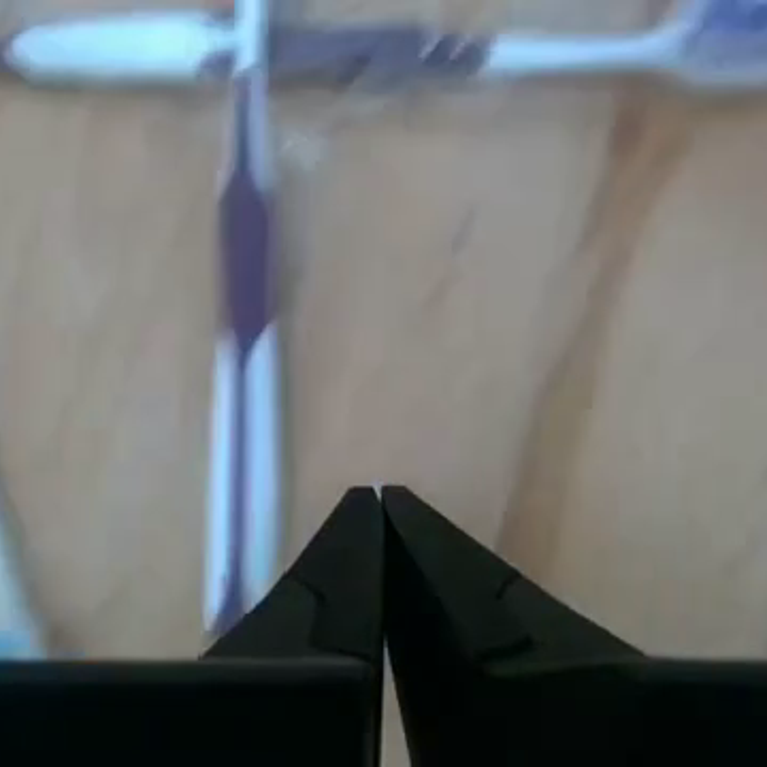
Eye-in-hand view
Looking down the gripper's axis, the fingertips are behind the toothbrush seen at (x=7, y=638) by 1.8 centimetres.
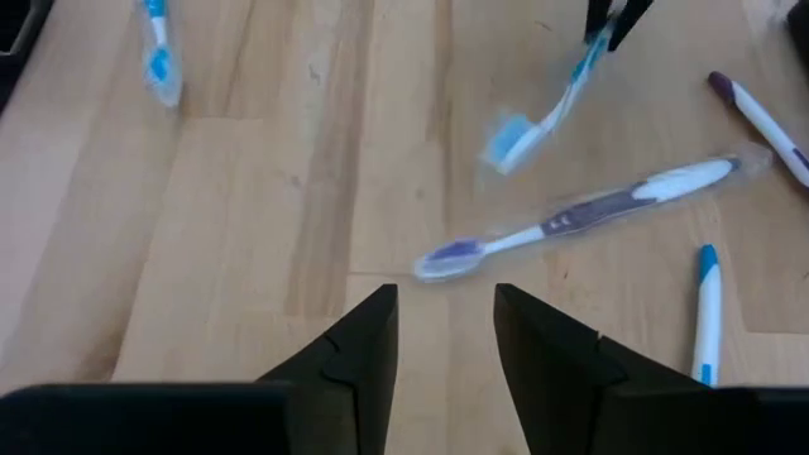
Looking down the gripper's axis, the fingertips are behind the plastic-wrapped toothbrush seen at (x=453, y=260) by 7.9 centimetres.
